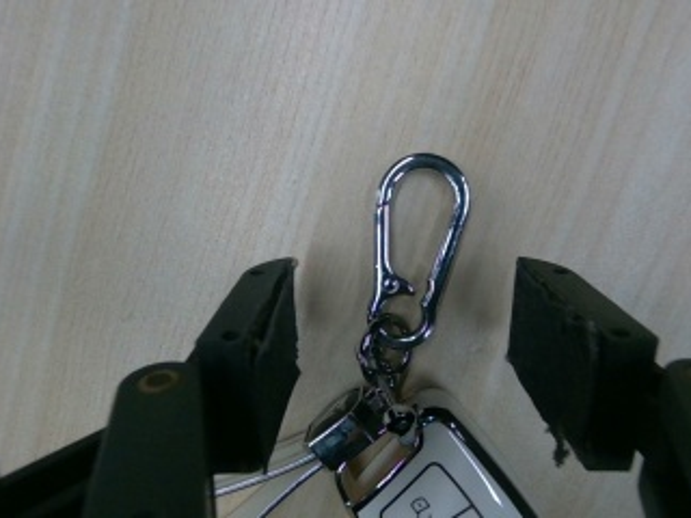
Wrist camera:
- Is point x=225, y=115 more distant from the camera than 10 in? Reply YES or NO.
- NO
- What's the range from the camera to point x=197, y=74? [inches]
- I'd estimate 4.5 in.
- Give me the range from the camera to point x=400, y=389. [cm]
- 11.8 cm from the camera.
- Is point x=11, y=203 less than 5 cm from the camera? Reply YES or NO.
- NO
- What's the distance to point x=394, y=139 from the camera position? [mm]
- Looks like 112 mm.
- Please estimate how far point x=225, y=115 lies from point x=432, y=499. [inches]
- I get 4.1 in.
